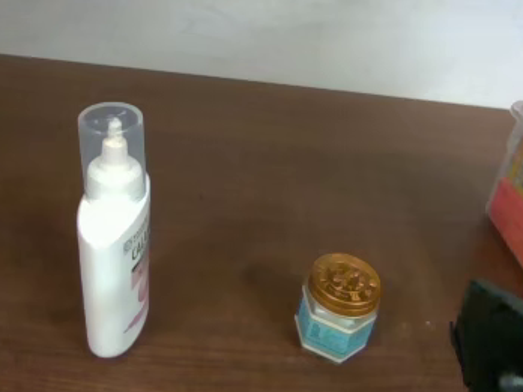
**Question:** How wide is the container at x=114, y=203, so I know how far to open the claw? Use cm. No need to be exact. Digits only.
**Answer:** 3

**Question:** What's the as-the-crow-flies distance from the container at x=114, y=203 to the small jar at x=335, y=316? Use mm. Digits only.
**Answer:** 135

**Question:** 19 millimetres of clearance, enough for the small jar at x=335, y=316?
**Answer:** nope

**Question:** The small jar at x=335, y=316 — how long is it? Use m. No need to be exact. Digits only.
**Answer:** 0.06

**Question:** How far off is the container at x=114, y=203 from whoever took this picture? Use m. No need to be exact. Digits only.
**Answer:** 0.23

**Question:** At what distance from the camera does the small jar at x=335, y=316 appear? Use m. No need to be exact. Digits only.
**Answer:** 0.27

